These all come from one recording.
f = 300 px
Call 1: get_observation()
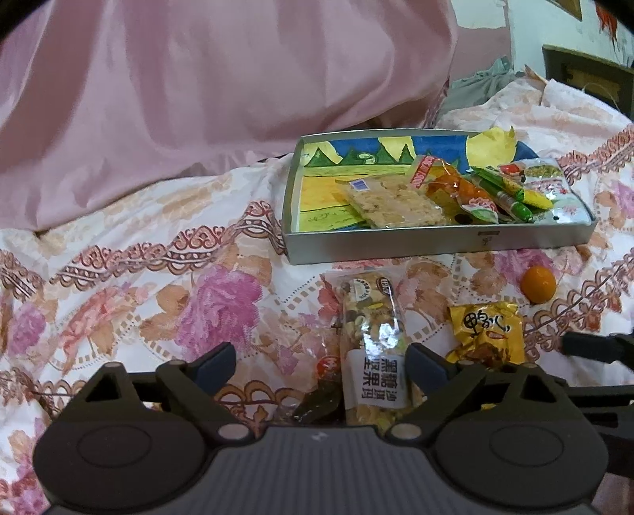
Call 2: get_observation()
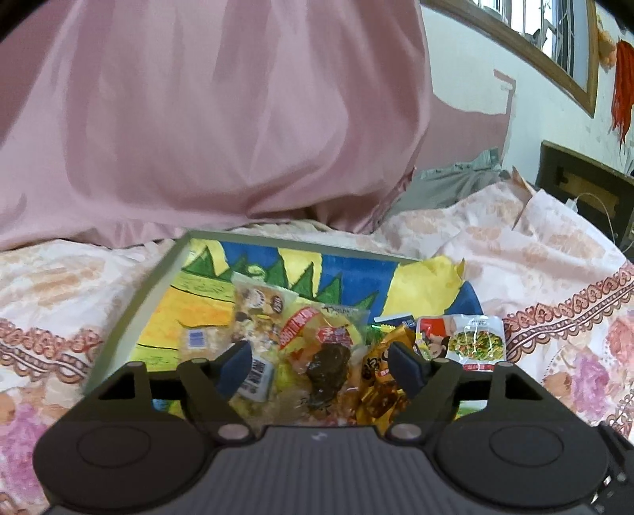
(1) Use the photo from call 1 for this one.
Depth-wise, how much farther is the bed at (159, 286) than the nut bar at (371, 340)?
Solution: Around 78 millimetres, I think.
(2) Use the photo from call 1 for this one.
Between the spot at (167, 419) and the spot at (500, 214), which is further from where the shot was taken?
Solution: It would be the spot at (500, 214).
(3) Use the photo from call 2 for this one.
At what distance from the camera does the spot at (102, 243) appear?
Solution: About 354 millimetres from the camera.
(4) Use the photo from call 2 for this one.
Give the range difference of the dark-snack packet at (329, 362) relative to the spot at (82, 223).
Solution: Something like -143 millimetres.
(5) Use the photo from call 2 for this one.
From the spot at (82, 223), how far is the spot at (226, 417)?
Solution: Best guess: 467 millimetres.
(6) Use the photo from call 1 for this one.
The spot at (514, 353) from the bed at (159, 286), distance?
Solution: That's roughly 297 millimetres.
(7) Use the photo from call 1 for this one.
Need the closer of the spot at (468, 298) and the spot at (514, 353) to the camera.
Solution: It's the spot at (514, 353).
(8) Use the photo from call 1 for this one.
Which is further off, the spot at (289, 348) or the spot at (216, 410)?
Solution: The spot at (289, 348) is the farther one.
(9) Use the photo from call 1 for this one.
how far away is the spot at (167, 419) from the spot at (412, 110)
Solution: I'd say 655 millimetres.
